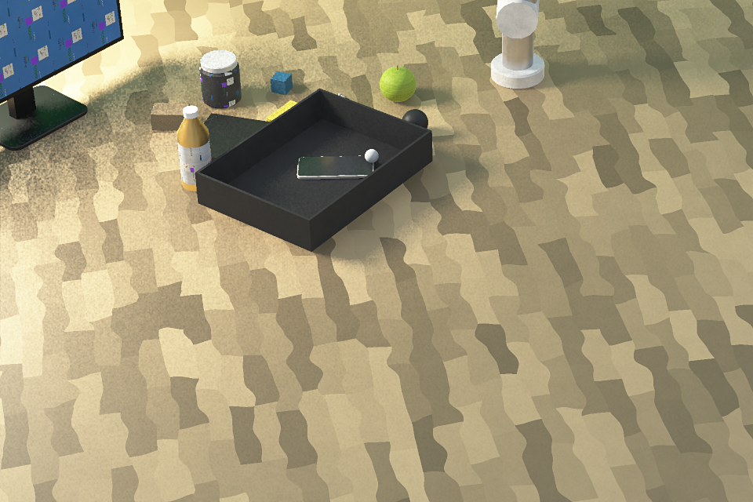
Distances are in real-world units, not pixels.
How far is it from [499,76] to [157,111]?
75.0 cm

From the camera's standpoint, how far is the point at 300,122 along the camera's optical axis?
4.56 metres

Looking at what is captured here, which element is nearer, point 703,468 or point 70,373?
point 703,468

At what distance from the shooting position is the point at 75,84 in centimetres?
478.5

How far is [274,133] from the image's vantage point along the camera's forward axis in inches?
177.21

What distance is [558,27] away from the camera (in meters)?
4.92

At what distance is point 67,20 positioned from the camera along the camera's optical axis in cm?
463.9

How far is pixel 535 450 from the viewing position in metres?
3.71

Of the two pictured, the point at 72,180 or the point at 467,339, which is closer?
the point at 467,339

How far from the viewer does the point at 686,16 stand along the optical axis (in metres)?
4.93

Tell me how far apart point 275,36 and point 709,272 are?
4.281ft

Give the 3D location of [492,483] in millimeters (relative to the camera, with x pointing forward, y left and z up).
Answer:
(3646, -197, -396)

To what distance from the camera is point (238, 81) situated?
4665mm

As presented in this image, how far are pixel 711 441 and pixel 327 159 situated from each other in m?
1.15

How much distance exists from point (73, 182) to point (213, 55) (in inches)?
17.49

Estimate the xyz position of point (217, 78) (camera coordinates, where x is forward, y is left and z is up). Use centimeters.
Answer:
(462.5, 34.3, 37.3)

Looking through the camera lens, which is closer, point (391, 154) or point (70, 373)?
point (70, 373)
